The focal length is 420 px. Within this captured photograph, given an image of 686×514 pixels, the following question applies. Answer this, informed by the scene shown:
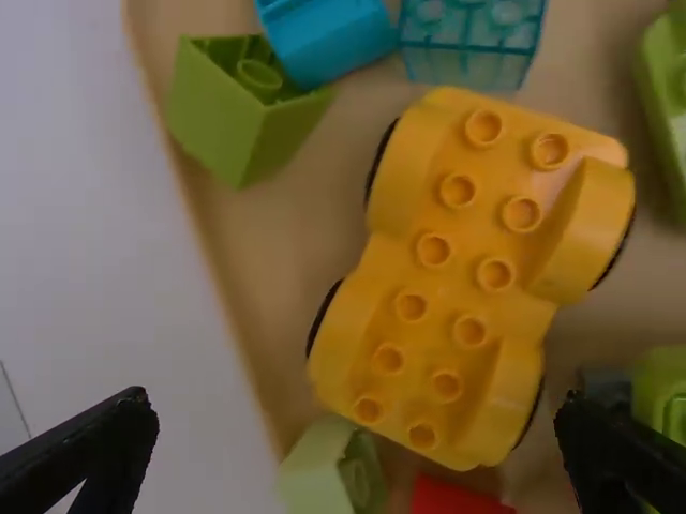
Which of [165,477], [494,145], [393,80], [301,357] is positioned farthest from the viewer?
[165,477]

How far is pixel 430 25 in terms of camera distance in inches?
3.96

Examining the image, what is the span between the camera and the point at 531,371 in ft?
0.334

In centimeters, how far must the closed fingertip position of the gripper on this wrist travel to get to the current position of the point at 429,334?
3.1

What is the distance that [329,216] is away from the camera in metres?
0.142

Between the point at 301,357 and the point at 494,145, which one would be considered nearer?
the point at 494,145

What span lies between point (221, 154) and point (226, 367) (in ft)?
0.269

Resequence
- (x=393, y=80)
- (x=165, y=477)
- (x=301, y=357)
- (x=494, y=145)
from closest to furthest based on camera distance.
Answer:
(x=494, y=145) < (x=393, y=80) < (x=301, y=357) < (x=165, y=477)

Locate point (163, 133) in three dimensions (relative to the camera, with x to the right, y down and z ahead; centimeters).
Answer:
(-6.4, -4.4, 14.2)

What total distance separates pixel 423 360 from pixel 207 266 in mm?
82

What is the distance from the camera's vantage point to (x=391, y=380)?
0.117 metres

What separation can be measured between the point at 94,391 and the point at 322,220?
0.129 metres

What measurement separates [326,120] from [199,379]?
0.361 feet

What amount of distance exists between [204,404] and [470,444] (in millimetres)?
108

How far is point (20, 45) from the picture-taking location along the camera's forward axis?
0.547 feet

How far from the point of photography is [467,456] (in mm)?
110

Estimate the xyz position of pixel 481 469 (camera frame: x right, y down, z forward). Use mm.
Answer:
(43, 69, 138)

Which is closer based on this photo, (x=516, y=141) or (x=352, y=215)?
(x=516, y=141)

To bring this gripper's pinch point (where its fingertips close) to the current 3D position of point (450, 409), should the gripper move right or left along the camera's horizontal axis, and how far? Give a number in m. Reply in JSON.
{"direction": "right", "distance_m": 0.026}

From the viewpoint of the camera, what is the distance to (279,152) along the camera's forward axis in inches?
5.21

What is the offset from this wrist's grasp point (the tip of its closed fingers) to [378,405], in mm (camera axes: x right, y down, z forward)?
(7, 6, 22)

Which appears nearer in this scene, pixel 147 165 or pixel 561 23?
pixel 561 23

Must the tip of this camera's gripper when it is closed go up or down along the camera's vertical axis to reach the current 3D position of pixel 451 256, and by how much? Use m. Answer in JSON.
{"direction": "up", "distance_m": 0.036}

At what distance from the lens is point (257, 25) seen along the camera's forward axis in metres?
0.140

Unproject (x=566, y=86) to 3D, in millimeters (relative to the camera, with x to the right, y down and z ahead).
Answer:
(61, -50, 118)

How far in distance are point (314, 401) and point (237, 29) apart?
13.3cm

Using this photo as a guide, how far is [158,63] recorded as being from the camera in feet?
0.493
